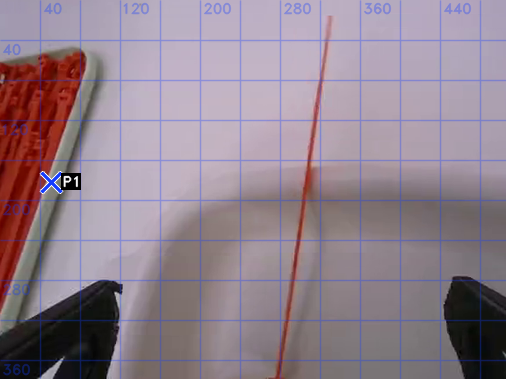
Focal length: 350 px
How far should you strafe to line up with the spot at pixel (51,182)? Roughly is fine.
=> Probably 16 centimeters to the left.
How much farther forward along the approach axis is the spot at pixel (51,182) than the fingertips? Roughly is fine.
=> About 14 centimeters along the axis.
